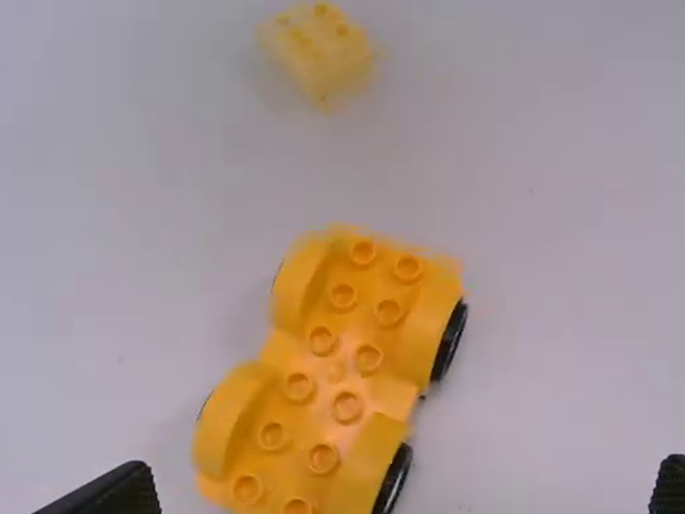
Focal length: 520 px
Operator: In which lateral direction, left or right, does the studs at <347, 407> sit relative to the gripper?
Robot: Pretty sure it's left.
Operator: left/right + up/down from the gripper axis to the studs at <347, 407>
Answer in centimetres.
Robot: The alignment correction needed for the studs at <347, 407> in the gripper's own frame is 1.7 cm left and 2.5 cm down.
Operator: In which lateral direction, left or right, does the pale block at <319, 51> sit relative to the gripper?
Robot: Pretty sure it's left.
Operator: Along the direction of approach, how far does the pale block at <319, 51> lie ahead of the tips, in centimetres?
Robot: I'd say 16.7 cm.
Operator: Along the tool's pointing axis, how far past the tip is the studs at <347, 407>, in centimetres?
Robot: Still 5.5 cm.
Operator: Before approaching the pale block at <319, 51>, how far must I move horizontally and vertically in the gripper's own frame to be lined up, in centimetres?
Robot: The gripper should go 3.5 cm left and 7.1 cm up.
